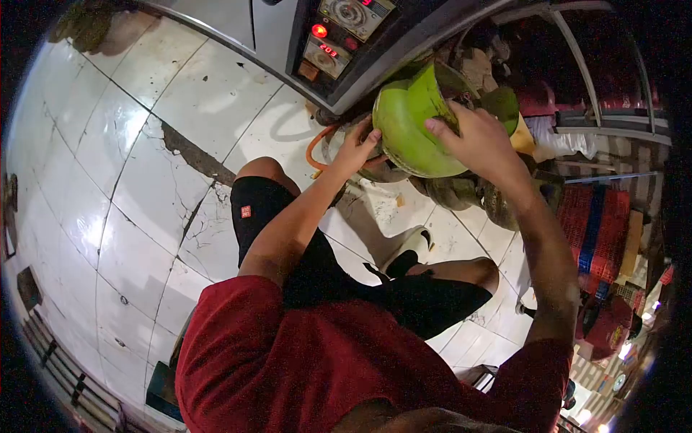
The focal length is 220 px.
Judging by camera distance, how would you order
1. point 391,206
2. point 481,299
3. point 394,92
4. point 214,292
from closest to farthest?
point 214,292, point 394,92, point 481,299, point 391,206

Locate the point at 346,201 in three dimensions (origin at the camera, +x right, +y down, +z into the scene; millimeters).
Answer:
(23, -36, 824)

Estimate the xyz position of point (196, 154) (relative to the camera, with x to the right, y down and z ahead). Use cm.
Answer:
(-50.1, -19.7, 63.8)

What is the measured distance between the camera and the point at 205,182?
26.25 inches

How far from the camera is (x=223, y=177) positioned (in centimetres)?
68.0

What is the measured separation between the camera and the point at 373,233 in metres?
0.87

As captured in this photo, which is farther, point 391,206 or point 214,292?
point 391,206

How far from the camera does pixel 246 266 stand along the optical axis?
0.34 meters

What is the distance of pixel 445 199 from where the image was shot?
76.3cm

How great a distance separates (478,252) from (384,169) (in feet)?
2.87

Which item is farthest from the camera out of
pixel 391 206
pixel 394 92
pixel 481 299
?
pixel 391 206

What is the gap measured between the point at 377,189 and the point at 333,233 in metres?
0.24

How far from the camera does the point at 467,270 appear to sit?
0.50 meters

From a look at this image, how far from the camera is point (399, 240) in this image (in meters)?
0.90

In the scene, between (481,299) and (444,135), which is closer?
(444,135)

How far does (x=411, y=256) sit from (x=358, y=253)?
0.22 meters

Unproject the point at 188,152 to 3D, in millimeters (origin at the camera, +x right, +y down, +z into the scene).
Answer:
(-534, -205, 629)

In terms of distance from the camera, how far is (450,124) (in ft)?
0.83

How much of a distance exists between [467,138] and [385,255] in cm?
71.1

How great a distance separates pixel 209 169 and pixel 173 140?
0.19 m

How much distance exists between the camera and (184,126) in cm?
61.1

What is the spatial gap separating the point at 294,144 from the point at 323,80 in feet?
0.97
